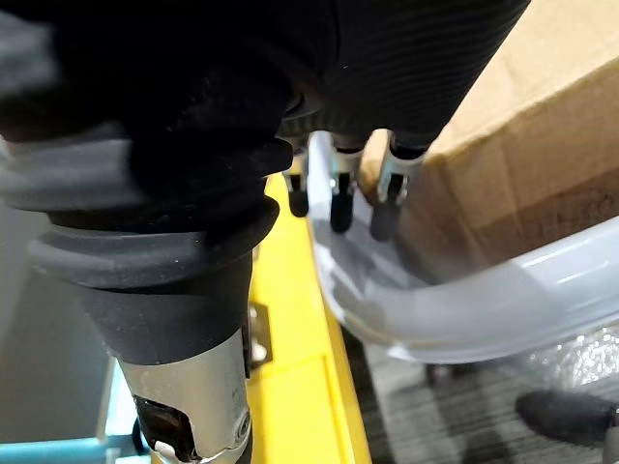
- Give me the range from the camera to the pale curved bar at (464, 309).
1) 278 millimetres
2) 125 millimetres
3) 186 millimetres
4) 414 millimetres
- 2
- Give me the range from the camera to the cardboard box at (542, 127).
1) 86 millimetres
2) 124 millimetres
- 2
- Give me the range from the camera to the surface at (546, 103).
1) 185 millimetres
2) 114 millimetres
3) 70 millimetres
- 2
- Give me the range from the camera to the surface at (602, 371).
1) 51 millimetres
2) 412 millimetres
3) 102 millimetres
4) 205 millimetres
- 2
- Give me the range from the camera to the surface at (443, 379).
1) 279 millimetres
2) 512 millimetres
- 2
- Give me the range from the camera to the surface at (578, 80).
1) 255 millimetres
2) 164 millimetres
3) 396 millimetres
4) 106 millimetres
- 4
